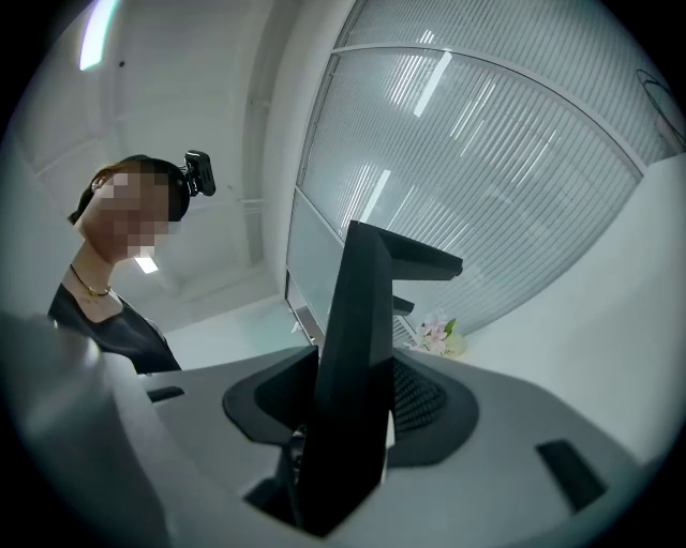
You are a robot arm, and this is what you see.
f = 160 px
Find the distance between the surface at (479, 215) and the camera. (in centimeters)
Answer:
43.1 centimeters, roughly.
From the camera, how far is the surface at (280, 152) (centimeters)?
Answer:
It's about 132.4 centimeters away.
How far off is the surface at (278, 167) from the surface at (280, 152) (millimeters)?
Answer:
Roughly 159 millimeters in a straight line.
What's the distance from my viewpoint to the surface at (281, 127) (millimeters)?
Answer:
Estimated at 1201 millimeters.
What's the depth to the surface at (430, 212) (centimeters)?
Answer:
Approximately 55.9 centimeters.
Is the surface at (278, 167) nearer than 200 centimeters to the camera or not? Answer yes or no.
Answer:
yes
